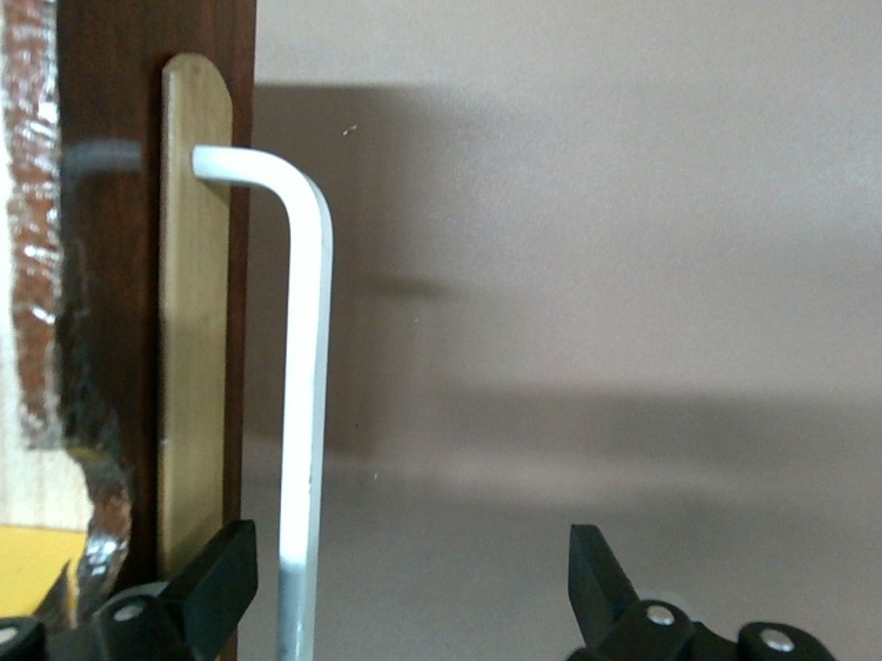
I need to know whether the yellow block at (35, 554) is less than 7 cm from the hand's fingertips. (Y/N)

N

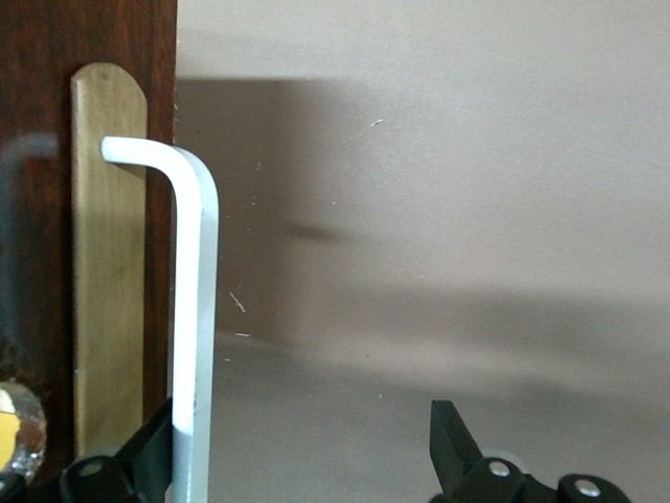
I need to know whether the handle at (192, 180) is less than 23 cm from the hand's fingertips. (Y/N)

Y

